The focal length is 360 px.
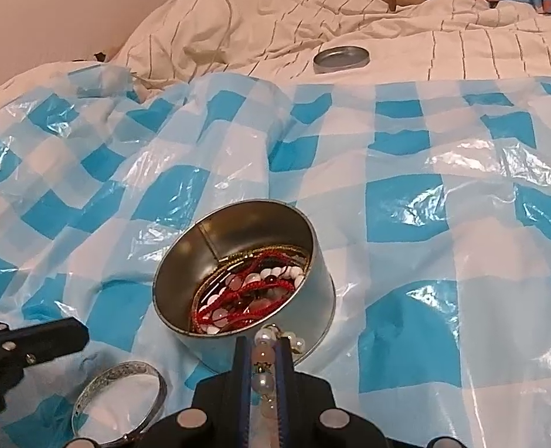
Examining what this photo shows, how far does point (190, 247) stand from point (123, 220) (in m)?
0.090

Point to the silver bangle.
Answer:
[121, 405]

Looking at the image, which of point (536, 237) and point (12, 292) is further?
point (12, 292)

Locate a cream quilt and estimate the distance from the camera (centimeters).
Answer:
(466, 26), 59.2 centimeters

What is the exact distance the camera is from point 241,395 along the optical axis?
84 millimetres

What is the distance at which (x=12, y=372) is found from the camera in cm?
11.9

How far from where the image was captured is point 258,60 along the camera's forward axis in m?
0.709

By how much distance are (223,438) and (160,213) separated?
0.227 metres

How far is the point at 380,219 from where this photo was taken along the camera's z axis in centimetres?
23.4

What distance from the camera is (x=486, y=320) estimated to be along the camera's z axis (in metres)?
0.146

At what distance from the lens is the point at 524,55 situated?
458 mm

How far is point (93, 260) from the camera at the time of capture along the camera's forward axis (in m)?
0.270

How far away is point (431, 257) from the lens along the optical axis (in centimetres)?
19.4

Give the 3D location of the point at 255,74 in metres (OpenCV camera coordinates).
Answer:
(-0.035, -0.281, 0.634)

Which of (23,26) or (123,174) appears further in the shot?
(23,26)

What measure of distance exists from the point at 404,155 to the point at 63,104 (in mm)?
436

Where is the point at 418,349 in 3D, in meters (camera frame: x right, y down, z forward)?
(0.066, 0.056, 0.149)

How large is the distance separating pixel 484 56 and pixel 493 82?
0.516 feet

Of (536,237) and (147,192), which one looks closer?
(536,237)
